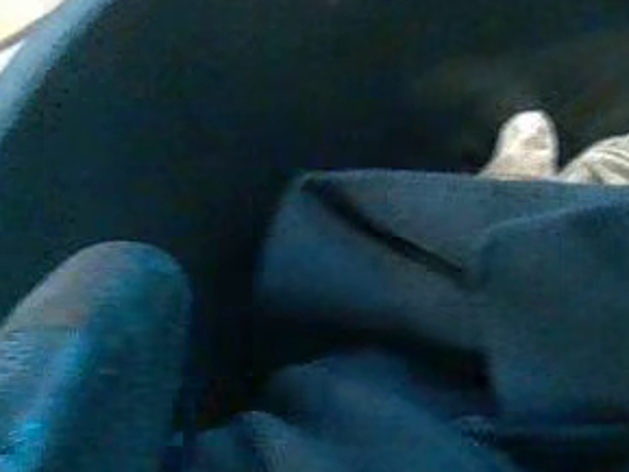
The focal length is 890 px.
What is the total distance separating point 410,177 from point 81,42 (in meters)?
0.095

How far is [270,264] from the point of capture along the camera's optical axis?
0.817 feet

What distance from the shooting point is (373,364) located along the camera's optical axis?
236mm

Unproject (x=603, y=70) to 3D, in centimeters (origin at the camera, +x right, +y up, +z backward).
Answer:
(9.2, 5.3, -27.4)

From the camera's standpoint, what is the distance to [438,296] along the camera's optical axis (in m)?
0.234

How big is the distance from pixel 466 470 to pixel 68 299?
0.370 feet

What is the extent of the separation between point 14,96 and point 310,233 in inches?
3.78

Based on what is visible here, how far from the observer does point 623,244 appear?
0.733 feet

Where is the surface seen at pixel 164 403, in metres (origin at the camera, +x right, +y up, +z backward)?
(-0.014, -0.016, -0.089)

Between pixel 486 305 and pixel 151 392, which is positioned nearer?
pixel 151 392

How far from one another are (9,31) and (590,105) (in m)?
0.952

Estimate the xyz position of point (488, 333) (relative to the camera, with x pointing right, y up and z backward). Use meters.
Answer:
(0.043, -0.024, -0.219)

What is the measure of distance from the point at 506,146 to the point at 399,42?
0.197 ft

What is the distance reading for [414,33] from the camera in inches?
9.98

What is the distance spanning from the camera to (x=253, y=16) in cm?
22.1

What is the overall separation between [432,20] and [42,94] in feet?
0.388

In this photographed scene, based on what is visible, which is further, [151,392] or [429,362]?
[429,362]

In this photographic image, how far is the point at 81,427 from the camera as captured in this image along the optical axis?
0.071 meters

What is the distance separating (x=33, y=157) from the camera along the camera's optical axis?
18.1 cm

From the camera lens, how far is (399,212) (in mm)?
238
